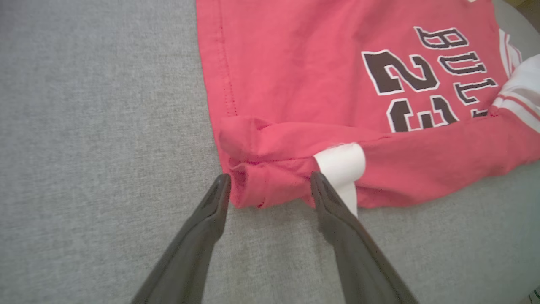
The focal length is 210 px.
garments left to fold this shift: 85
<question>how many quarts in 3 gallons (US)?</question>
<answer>12 quarts</answer>
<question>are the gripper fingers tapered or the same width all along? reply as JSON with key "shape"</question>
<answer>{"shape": "tapered"}</answer>
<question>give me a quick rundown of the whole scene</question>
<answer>A red garment with white trim and dark, white-outlined lettering lies partly folded on a grey fabric-like surface. Two dark gripper fingers reach in from the bottom, near a folded part with a white band.</answer>
<question>i need the depth for the point at <95, 208>
Measure in centimetres. Roughly is fine. Just the number.</question>
<answer>11</answer>
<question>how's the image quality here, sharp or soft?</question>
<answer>a bit soft and hazy</answer>
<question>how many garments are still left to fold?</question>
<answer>85 garments</answer>
